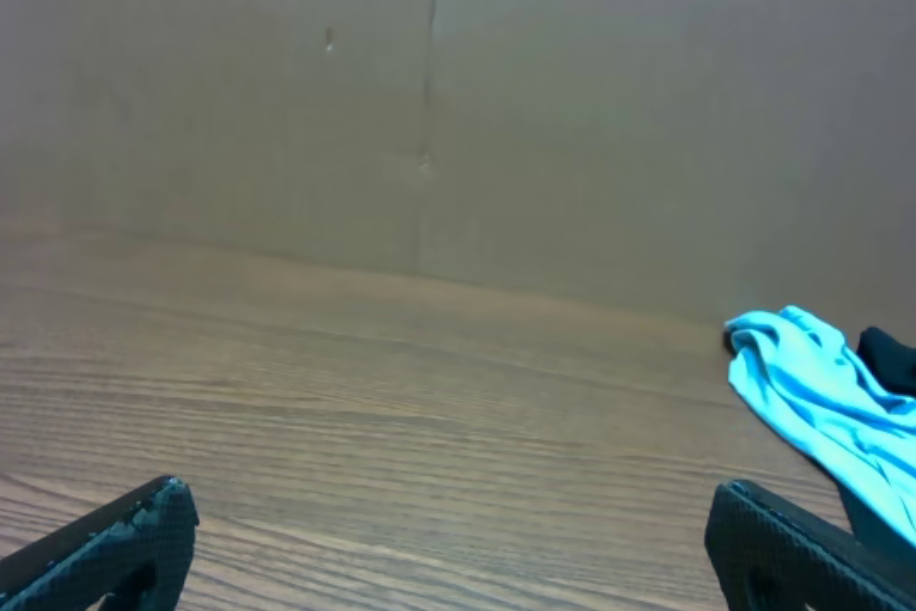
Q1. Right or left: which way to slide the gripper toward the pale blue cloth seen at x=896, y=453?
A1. right

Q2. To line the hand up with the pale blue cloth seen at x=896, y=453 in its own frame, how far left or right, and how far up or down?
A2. right 31.4 cm, down 18.5 cm

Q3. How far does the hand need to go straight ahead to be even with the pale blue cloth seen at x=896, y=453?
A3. 24.0 cm

